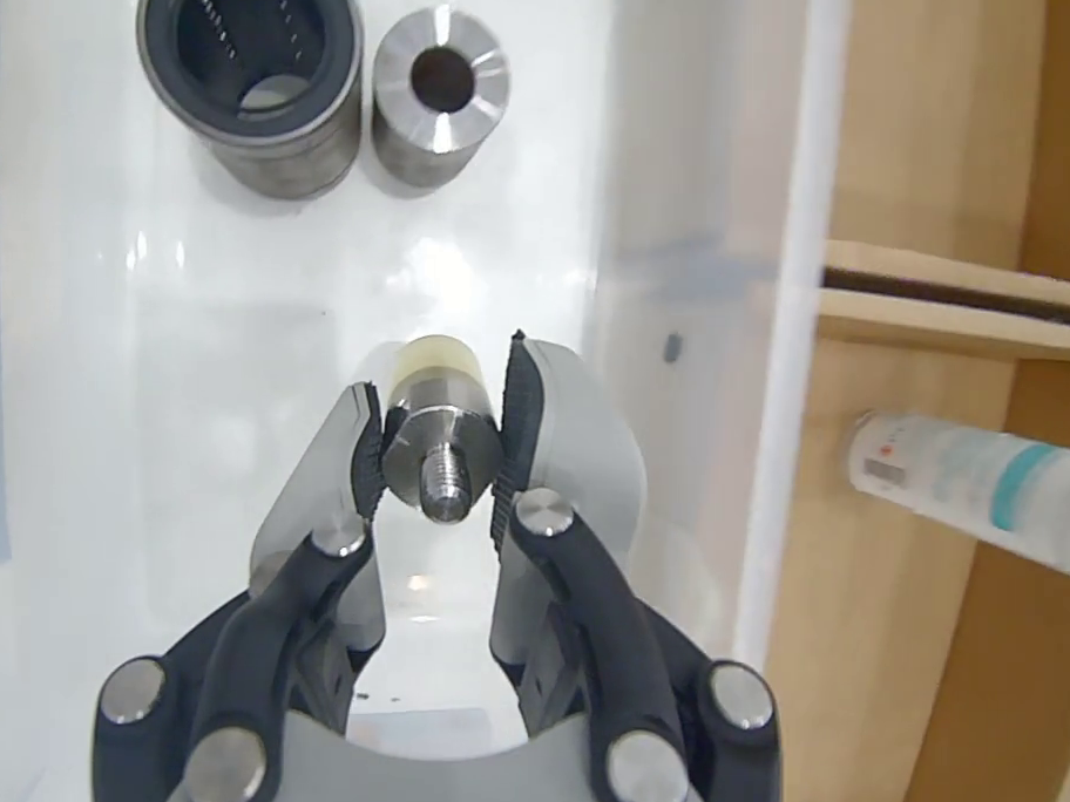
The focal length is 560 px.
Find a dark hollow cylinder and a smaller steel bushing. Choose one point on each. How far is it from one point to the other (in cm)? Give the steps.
Dark hollow cylinder: at (248, 85), depth ≈ 18.7 cm
Smaller steel bushing: at (438, 100), depth ≈ 16.5 cm
Offset in the image plane ≈ 6.7 cm
Depth offset = 18.7 - 16.5 = 2.2 cm
Straight-line distance = √(offset in the image plane² + depth offset²) = √(6.7² + 2.2²) = 7.1 cm
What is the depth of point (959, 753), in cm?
26.9
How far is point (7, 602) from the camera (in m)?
0.203
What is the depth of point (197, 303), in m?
0.200
